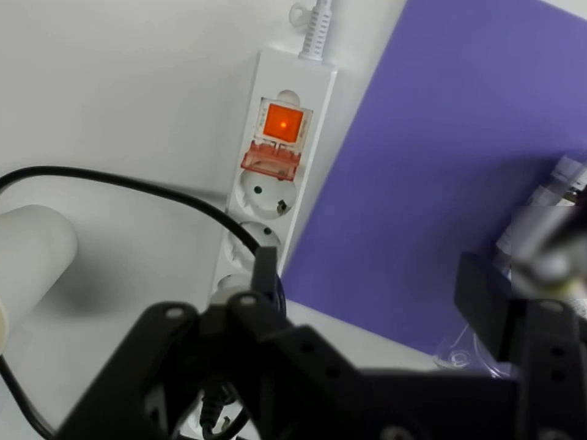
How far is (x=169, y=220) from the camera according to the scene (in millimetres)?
355

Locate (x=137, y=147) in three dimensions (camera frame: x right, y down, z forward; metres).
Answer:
(-0.117, -0.054, 0.335)

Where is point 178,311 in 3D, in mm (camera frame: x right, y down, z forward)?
(-29, 23, 113)

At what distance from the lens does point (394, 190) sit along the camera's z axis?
328 mm

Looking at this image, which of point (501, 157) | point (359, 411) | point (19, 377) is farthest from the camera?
point (19, 377)

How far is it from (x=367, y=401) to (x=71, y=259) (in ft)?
1.154

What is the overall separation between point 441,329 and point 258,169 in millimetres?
200

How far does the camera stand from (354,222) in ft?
1.116

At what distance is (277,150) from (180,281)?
0.156 meters

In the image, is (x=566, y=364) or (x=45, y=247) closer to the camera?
(x=566, y=364)

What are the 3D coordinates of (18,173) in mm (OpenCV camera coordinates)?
(-217, -36, 351)

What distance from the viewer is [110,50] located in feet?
1.018

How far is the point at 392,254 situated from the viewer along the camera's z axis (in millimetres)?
346

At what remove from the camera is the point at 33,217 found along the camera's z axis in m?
0.341

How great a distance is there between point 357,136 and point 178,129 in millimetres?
130

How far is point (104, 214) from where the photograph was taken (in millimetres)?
360

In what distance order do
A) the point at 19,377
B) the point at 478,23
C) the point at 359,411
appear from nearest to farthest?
the point at 359,411, the point at 478,23, the point at 19,377

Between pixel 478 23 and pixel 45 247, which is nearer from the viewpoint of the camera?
pixel 478 23

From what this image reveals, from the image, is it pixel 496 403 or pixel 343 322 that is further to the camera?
pixel 343 322

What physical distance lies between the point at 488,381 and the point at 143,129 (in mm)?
297

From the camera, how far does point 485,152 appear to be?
31.1cm

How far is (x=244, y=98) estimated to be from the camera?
31.4 cm

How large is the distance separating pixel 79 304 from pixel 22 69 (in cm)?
19.8
